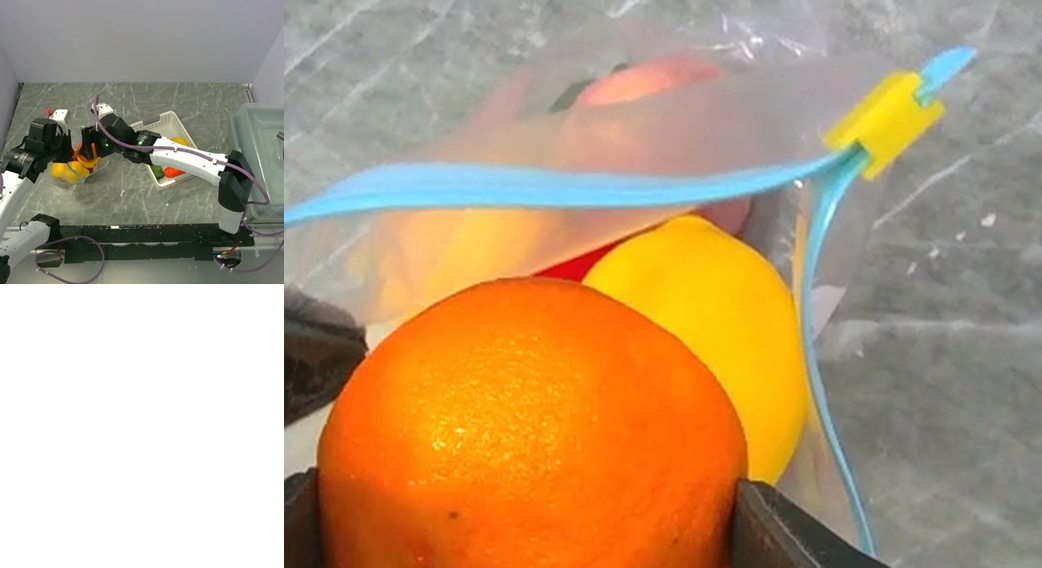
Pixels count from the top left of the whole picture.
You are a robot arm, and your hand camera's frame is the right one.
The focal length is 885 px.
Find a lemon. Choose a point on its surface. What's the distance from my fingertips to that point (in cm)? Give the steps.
Where the fingertips would meet: pixel (536, 498), depth ≈ 14.9 cm
Lemon: pixel (719, 321), depth ≈ 21.9 cm
Ahead = object depth - fingertip depth = 21.9 - 14.9 = 7.0 cm
Right of the fingertips ≈ 4.3 cm
Down from the fingertips ≈ -3.5 cm
Straight-line distance = sqrt(ahead^2 + right^2 + down^2) = sqrt(7.0^2 + 4.3^2 + (-3.5)^2) = 8.9 cm
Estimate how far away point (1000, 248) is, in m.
0.31
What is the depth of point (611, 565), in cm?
12.7
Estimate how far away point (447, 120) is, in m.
0.41
